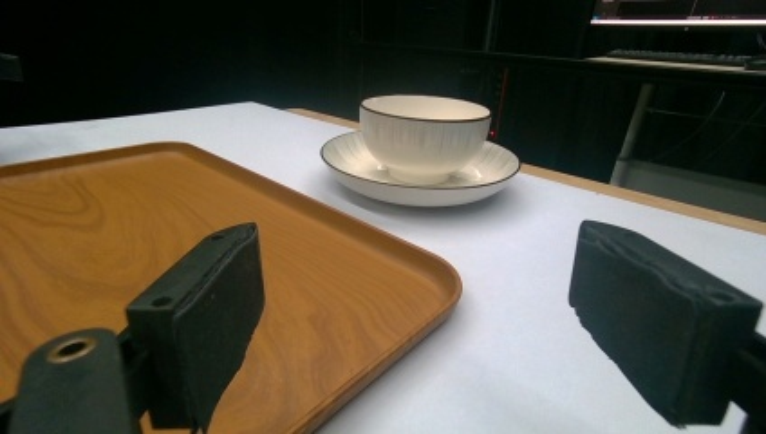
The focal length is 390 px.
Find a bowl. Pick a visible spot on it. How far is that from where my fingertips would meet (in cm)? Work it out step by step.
Where the fingertips would meet: at (413, 239), depth ≈ 11.2 cm
Bowl: at (423, 131), depth ≈ 29.9 cm
Forward = object depth - fingertip depth = 29.9 - 11.2 = 18.7 cm
Right of the fingertips ≈ 2.3 cm
Down from the fingertips ≈ -7.2 cm
Straight-line distance = √(forward² + right² + down²) = √(18.7² + 2.3² + (-7.2)²) = 20.2 cm
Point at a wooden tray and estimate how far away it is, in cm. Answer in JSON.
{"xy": [107, 212], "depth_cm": 28.7}
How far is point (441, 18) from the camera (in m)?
1.523
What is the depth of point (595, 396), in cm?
16.4
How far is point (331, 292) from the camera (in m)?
0.216
